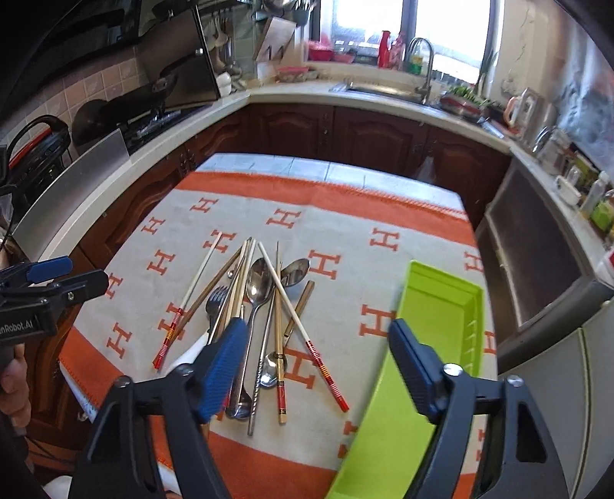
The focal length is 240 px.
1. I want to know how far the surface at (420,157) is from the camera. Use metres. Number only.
0.821
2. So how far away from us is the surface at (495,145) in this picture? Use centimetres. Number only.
64.6
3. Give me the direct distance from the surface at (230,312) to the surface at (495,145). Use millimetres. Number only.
1043
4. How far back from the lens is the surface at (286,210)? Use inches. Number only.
15.5
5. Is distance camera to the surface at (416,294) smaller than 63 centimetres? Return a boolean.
true
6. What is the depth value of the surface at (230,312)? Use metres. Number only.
0.269
